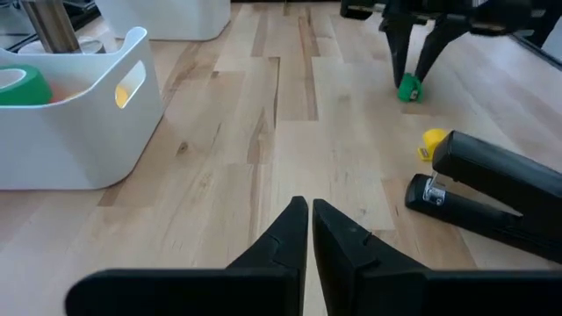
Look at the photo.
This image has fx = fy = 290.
**The stapler located at (510, 178) vs. the white bin located at (73, 140) — which is nearer the gripper? Use a full sentence.**
Between the stapler located at (510, 178) and the white bin located at (73, 140), the end effector is closest to the stapler.

**What distance is the green roll from the robot's fingertips? Give it in centimeters. Use a full sentence.**
Measured at the fingertips, my distance to the green roll is 28.5 cm.

